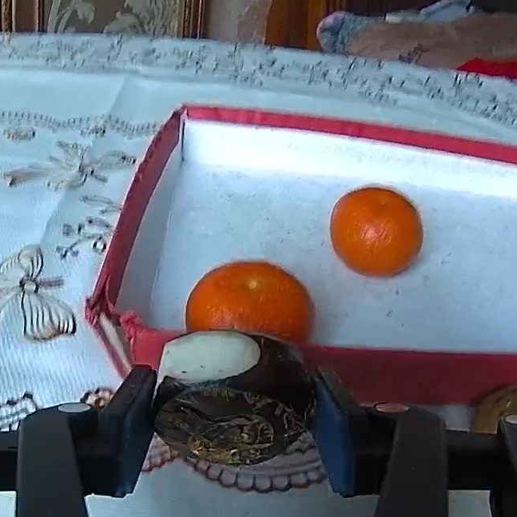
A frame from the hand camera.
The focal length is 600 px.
A hand reaching in from which edge of the photo is more likely to knock the whole orange at (378, 232), right or left?
Answer: right
If air were blown at the whole orange at (378, 232) from the outside inward toward the photo's middle, which way would the whole orange at (378, 232) be pushed, right or left?
Answer: left
